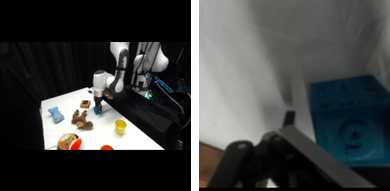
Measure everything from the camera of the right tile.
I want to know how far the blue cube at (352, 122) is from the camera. I'd say 0.130m.
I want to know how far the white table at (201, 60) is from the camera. I'd say 0.171m.
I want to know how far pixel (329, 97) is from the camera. I'd say 0.144m.
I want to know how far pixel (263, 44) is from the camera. I'd say 0.161m.
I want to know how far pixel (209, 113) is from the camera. I'd say 0.190m.
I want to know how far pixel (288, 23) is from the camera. I'd say 0.153m.
